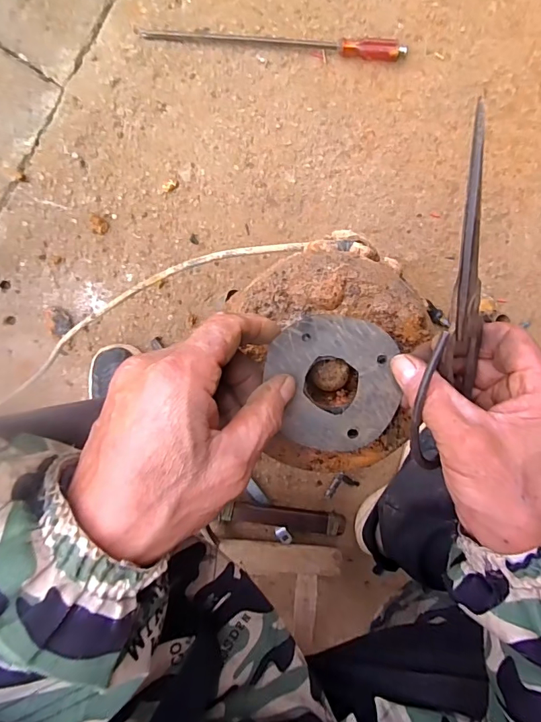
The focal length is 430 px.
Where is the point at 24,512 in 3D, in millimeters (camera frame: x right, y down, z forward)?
(-108, 65, 211)

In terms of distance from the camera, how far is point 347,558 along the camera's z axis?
2.612 ft

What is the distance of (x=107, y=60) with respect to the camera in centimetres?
60.8

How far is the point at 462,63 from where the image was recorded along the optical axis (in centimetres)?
57.5

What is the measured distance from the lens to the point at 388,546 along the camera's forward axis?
654mm

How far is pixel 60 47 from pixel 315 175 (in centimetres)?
40.7

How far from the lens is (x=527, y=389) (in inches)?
8.27

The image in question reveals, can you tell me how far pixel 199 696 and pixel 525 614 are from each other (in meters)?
0.28

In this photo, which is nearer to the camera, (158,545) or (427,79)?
(158,545)

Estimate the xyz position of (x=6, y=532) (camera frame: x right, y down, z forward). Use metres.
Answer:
(-0.111, 0.071, 0.203)

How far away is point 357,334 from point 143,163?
54.1 cm

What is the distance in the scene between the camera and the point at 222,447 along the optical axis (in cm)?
22.0

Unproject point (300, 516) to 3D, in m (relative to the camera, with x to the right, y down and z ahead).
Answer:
(0.059, 0.264, 0.777)

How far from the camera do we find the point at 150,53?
1.976 feet

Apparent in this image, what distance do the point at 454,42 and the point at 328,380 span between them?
60.6 centimetres

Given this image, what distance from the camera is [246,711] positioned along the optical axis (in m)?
0.39

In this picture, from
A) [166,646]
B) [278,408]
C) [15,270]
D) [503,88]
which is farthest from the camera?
[15,270]

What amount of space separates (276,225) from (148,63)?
29.5 cm

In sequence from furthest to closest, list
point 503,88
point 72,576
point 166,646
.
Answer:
point 503,88
point 166,646
point 72,576

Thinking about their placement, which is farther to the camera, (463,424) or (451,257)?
(451,257)

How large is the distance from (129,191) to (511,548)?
65.9 centimetres

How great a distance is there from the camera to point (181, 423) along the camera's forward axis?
0.667ft

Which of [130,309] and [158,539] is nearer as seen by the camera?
[158,539]
